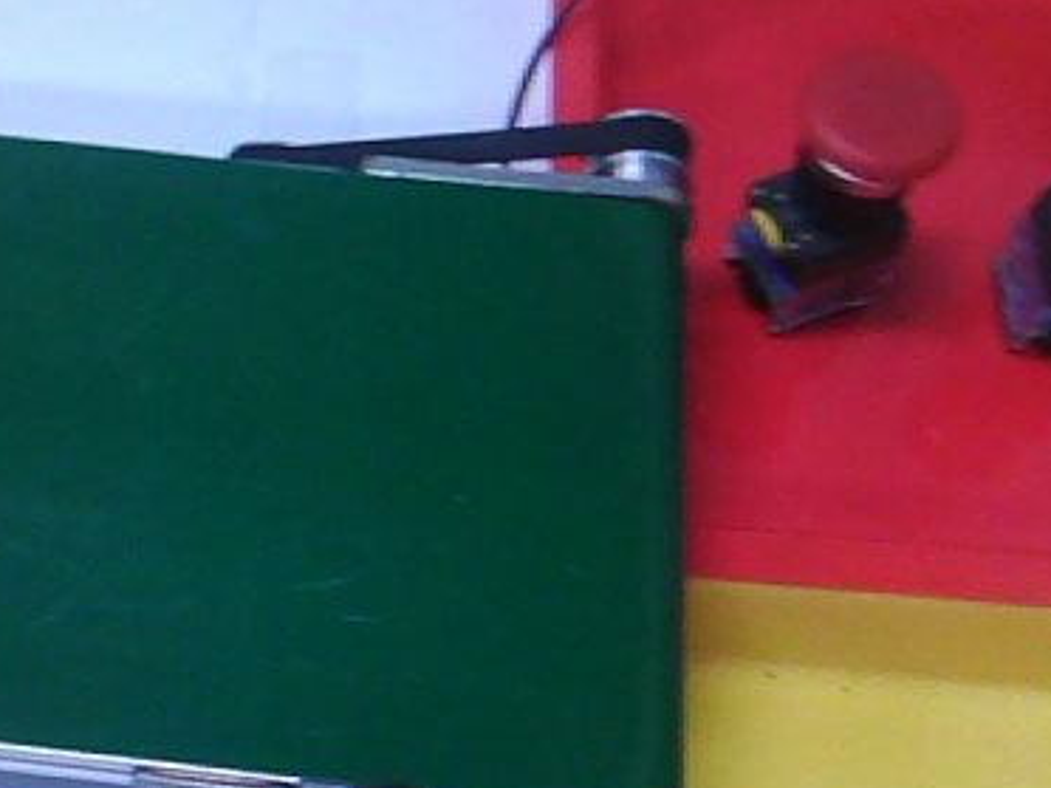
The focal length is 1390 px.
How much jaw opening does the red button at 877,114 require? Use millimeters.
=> 35 millimeters
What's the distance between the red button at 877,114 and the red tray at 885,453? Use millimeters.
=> 94 millimeters
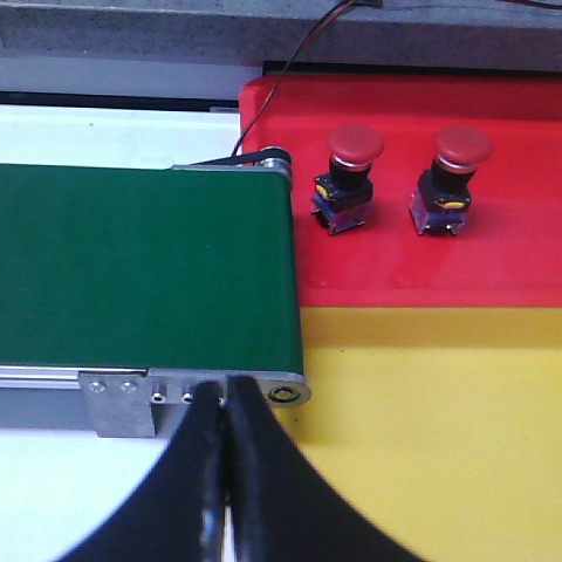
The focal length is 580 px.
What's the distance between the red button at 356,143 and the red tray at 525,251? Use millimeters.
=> 156 millimeters
